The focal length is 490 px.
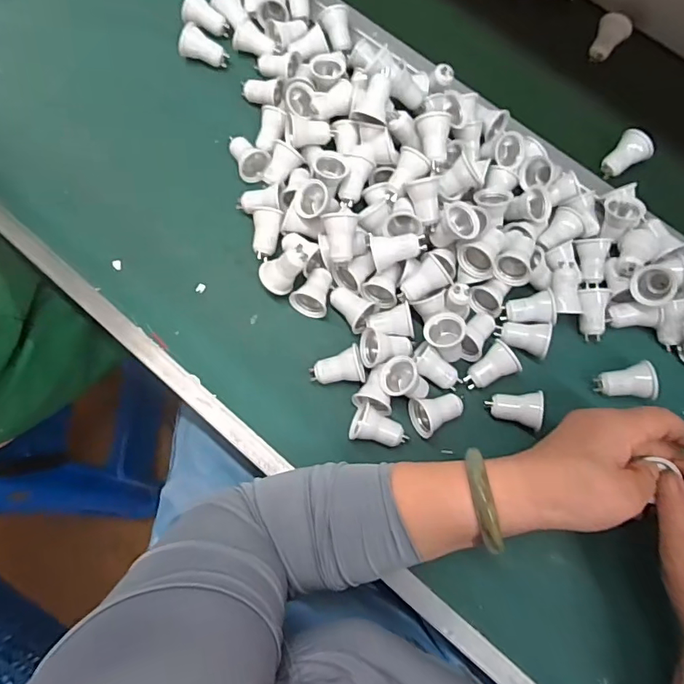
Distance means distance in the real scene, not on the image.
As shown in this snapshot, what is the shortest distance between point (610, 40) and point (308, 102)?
33.6cm

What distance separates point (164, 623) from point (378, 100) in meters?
0.436

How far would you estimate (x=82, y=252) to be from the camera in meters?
0.469

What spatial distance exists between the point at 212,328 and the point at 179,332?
0.030 metres

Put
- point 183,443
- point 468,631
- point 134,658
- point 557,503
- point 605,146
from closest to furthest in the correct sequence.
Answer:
point 134,658, point 557,503, point 468,631, point 605,146, point 183,443

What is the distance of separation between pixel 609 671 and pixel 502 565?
0.366 feet

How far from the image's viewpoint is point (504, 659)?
383 millimetres

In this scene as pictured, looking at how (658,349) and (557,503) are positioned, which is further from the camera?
(658,349)

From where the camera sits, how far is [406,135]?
17.94 inches

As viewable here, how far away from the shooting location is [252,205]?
18.20 inches

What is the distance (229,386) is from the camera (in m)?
0.446

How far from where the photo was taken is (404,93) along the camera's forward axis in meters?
0.475

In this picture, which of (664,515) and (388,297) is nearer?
(664,515)

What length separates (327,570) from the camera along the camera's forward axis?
344mm

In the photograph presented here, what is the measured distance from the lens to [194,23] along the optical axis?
52.0cm

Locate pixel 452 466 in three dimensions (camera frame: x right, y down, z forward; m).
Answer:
(0.079, 0.089, 0.353)

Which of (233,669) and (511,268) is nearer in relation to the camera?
(233,669)

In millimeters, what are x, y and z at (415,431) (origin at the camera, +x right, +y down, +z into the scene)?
(64, 77, 425)

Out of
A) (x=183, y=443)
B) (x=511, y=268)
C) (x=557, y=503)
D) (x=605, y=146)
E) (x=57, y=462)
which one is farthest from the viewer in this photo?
(x=57, y=462)

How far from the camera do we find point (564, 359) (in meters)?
0.443

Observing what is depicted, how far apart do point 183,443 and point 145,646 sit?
1.156 feet

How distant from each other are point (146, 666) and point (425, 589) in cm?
22.6

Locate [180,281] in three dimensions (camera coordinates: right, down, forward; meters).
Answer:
(-0.150, -0.057, 0.463)
